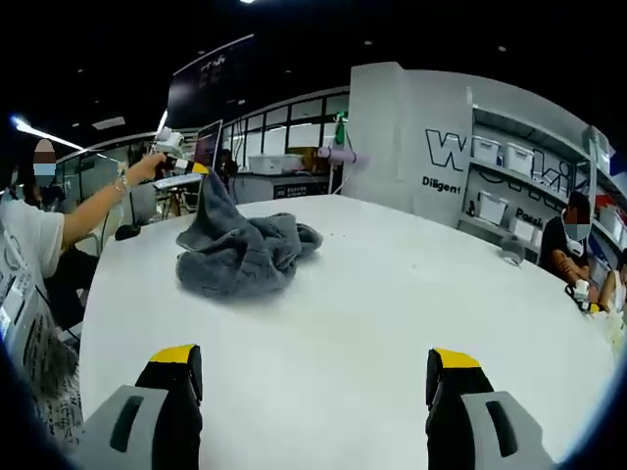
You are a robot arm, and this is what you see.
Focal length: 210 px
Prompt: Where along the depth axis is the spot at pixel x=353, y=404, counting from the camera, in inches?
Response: 5.9 inches

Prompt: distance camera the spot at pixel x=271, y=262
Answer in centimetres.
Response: 27.2 centimetres

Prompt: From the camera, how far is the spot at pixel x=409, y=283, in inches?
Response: 13.9 inches

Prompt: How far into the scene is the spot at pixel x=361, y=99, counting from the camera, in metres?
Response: 2.195 metres

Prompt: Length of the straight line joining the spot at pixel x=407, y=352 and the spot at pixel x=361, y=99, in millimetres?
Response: 3021 millimetres

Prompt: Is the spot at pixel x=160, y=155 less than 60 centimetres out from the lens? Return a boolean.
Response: True

